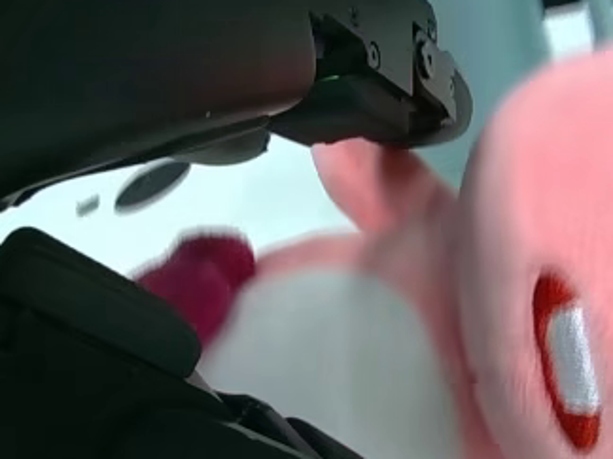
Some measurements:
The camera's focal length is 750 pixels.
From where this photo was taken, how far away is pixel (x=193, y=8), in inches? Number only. 3.1
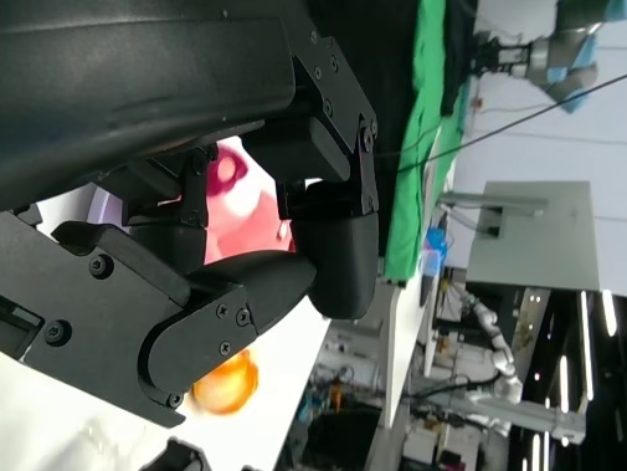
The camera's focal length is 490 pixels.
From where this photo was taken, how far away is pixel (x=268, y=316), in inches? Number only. 4.8
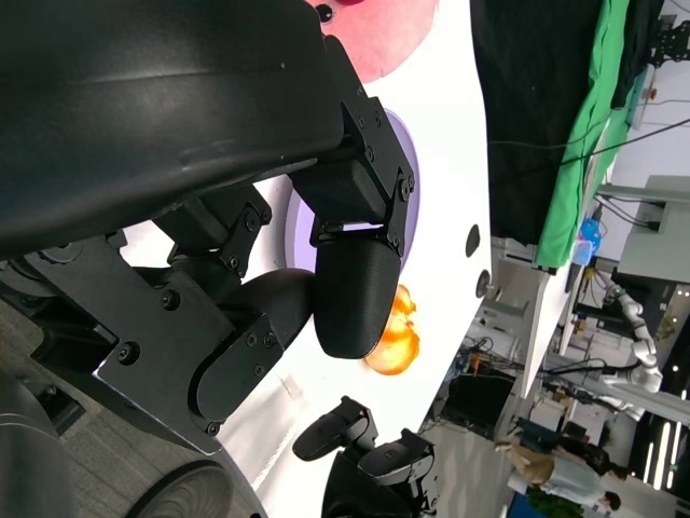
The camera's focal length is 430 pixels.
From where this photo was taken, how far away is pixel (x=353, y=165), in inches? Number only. 4.6
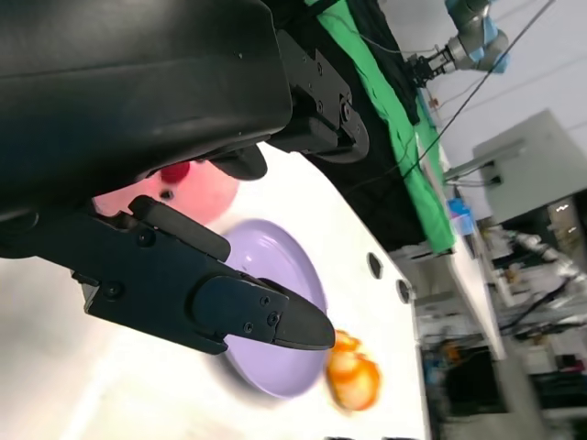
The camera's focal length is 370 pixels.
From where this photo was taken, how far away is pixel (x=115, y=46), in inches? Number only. 2.3
